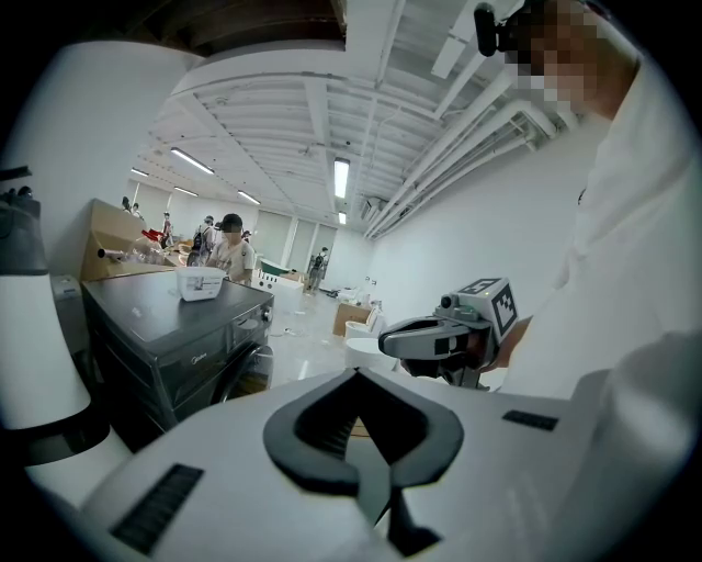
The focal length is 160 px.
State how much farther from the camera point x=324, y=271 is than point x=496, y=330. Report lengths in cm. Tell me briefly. Roughly 469 cm.
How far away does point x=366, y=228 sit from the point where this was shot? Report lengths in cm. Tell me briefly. About 468 cm.
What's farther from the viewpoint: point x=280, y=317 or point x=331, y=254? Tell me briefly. My answer is point x=331, y=254.
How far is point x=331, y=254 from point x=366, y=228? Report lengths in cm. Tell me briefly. Approximately 127 cm.
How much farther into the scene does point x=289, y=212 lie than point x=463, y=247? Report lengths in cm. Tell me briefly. Around 344 cm, I think.
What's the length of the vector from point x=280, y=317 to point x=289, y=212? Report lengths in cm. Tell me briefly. Somewhere around 339 cm.
